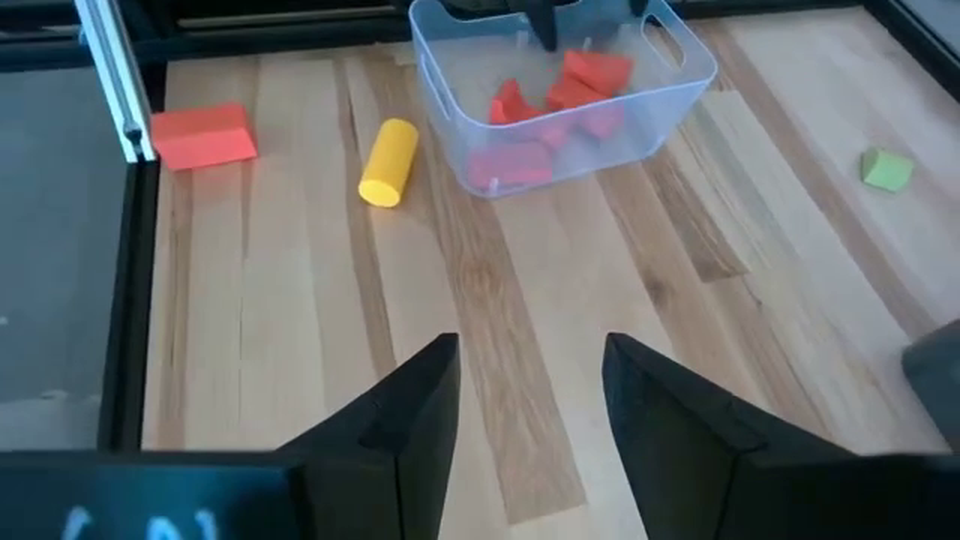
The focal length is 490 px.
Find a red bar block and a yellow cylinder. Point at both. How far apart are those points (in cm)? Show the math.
Red bar block: at (507, 165), depth ≈ 33.4 cm
Yellow cylinder: at (395, 144), depth ≈ 35.0 cm
Difference across the image ≈ 8.3 cm
Depth difference = 35.0 − 33.4 = 1.6 cm
Straight-line distance = √(difference across the image² + depth difference²) = √(8.3² + 1.6²) = 8.5 cm
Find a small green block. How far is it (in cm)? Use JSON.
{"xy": [885, 167], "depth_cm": 40.6}
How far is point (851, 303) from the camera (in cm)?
35.1
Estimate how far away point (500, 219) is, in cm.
35.7
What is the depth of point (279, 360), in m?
0.29
